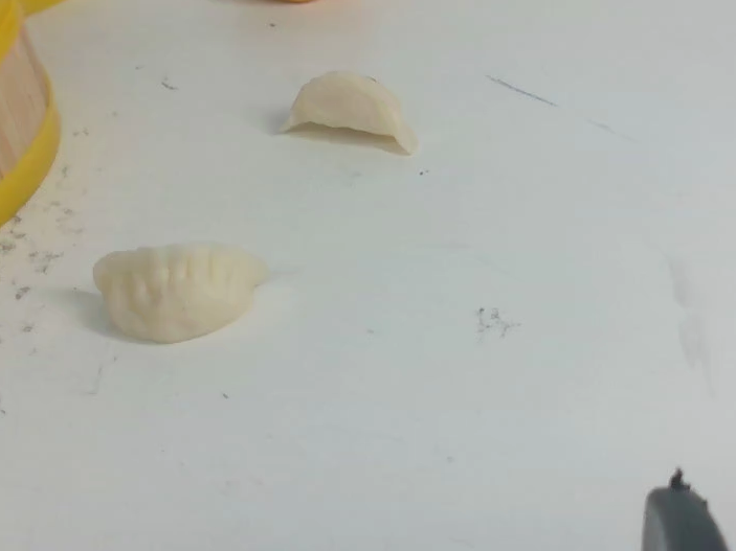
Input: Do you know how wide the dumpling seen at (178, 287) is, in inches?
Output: roughly 1.2 inches
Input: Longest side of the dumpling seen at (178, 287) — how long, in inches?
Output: roughly 2.0 inches
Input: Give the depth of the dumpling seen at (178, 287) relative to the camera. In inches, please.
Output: roughly 12.2 inches
